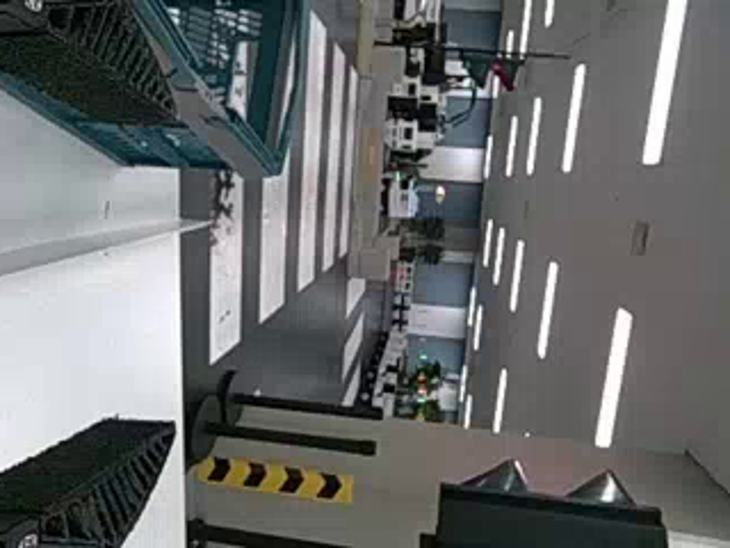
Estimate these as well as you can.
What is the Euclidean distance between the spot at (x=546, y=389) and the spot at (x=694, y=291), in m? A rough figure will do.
Roughly 3.36 metres.

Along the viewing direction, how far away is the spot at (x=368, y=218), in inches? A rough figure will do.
Roughly 279 inches.

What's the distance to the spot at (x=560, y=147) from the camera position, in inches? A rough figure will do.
Roughly 259 inches.

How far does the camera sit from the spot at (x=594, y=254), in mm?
Roughly 4858 millimetres.

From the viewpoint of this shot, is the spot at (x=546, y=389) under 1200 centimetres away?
Yes.

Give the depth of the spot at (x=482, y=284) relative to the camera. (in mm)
Roughly 12652 millimetres.

